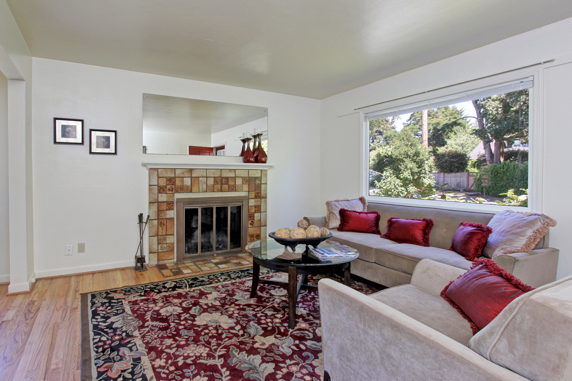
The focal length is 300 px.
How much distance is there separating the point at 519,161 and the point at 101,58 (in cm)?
433

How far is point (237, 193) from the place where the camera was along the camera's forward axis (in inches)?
172

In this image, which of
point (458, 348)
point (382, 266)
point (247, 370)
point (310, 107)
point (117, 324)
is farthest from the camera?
point (310, 107)

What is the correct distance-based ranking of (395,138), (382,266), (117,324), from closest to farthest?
(117,324) < (382,266) < (395,138)

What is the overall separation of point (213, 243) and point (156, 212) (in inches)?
34.2

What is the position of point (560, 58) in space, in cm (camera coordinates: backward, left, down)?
(-246, -223, -108)

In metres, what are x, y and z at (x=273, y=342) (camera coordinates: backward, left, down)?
(-2.03, 0.09, 1.02)

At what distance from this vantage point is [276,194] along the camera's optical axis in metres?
4.75

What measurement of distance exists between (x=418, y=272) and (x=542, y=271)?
1.11 m

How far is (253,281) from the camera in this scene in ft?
9.02

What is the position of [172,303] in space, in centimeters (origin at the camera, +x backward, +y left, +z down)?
(-264, 99, 99)

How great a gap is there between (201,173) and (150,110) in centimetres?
99

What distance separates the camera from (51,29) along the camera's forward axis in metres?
2.60

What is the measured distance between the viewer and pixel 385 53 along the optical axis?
10.2ft

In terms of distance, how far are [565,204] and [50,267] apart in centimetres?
500

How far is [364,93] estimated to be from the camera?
425 cm

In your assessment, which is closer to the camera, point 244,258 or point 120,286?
point 120,286

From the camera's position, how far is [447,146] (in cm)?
338

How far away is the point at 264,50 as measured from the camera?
3.03m

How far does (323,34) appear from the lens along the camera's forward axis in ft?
8.79

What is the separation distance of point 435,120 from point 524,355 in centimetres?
313

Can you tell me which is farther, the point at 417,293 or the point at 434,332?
the point at 417,293

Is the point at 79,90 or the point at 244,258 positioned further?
the point at 244,258
